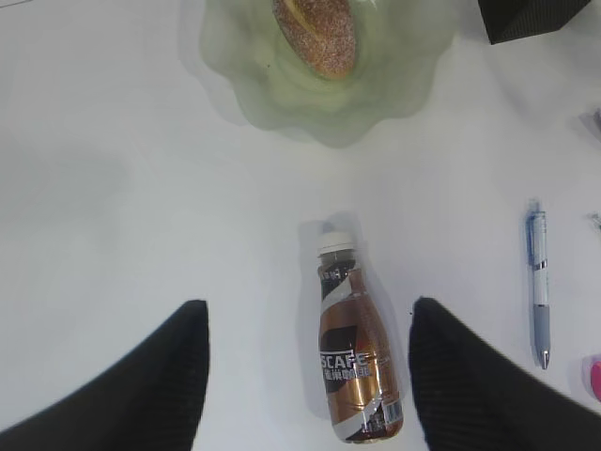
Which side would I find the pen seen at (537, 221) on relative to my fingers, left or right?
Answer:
right
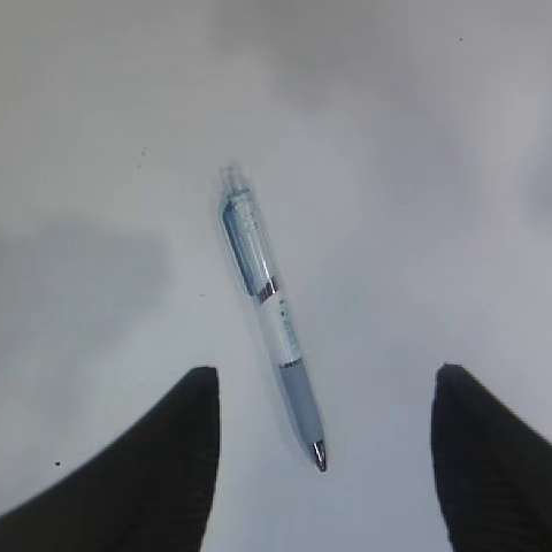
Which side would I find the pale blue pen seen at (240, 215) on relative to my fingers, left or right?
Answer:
left
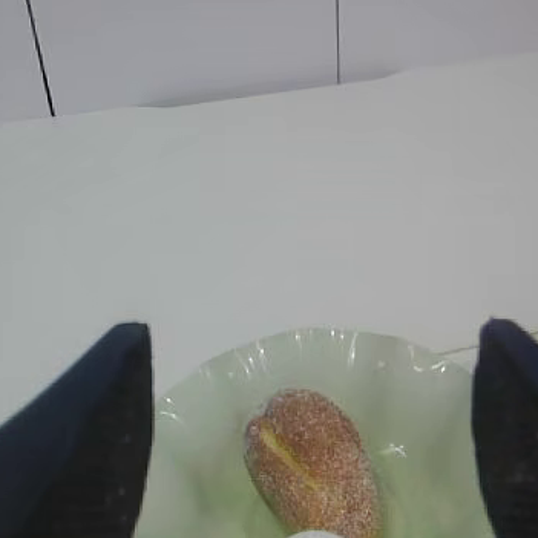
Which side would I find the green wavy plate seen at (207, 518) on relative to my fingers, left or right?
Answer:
left
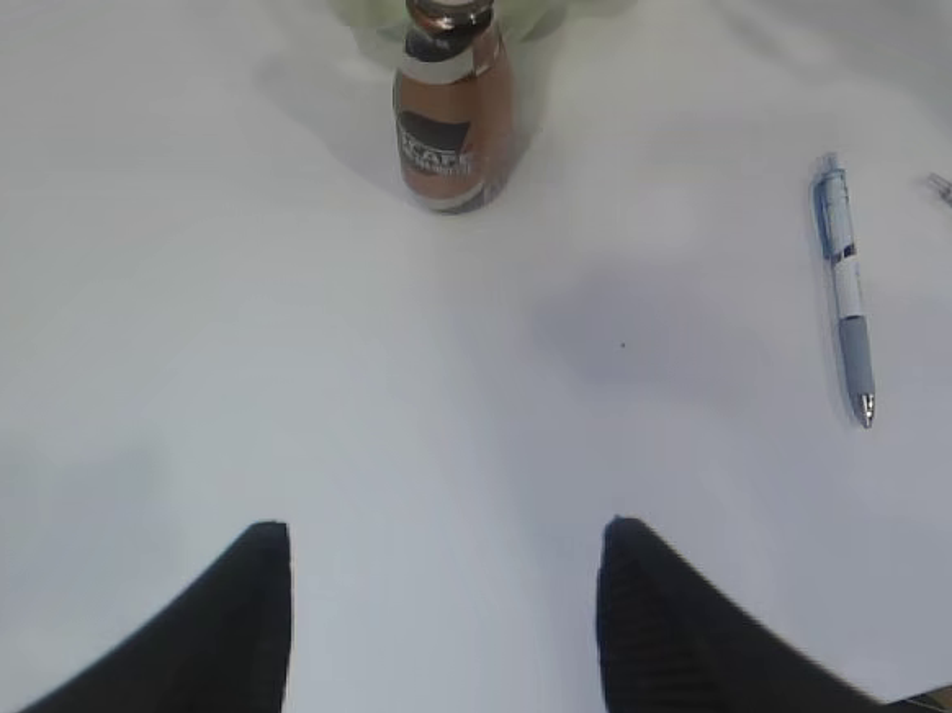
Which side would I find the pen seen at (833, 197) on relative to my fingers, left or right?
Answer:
right
